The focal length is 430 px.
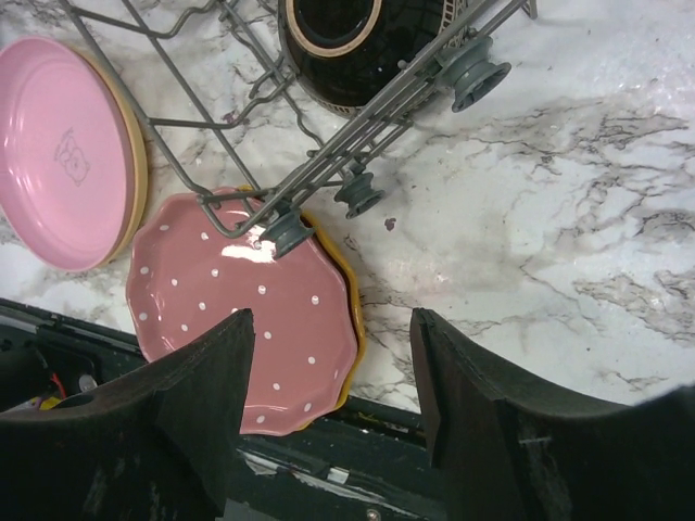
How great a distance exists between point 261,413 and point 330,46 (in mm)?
270

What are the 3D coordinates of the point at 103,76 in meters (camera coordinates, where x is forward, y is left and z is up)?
(0.340, 0.200, 0.151)

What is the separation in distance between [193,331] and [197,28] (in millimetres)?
238

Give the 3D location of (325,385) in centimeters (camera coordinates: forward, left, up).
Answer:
(31.6, 1.9, -9.1)

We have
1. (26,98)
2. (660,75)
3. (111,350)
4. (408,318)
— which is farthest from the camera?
(111,350)

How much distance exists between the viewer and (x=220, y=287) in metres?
0.330

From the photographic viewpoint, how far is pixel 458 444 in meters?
0.098

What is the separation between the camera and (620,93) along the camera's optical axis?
0.226 meters

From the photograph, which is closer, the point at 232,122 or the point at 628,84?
the point at 628,84

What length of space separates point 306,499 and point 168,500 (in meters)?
0.339

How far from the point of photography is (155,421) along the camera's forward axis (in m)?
0.079

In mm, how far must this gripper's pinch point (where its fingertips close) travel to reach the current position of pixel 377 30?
146

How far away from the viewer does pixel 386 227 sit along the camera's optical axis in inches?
11.66

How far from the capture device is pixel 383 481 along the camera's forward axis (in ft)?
1.129

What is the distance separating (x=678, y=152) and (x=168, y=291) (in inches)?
13.98

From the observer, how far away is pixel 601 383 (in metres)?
0.261

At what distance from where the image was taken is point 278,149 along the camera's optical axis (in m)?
0.317

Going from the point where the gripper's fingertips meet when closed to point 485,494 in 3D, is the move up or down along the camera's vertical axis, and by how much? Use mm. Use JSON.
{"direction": "down", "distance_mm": 23}

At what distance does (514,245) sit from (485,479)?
0.208 metres

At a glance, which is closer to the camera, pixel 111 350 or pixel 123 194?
pixel 123 194

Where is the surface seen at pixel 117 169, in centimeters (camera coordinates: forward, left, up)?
(36.6, 20.2, 8.1)

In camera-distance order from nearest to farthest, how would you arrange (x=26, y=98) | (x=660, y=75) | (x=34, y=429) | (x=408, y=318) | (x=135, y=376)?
(x=34, y=429)
(x=135, y=376)
(x=660, y=75)
(x=408, y=318)
(x=26, y=98)

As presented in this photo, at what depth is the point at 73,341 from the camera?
470 millimetres

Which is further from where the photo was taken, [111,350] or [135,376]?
[111,350]

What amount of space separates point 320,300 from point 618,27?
9.25 inches

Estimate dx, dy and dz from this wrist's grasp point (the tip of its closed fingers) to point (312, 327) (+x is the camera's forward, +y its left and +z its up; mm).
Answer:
(163, 22, -27)

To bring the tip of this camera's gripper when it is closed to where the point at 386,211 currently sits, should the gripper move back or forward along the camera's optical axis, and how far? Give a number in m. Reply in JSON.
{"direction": "forward", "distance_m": 0.144}
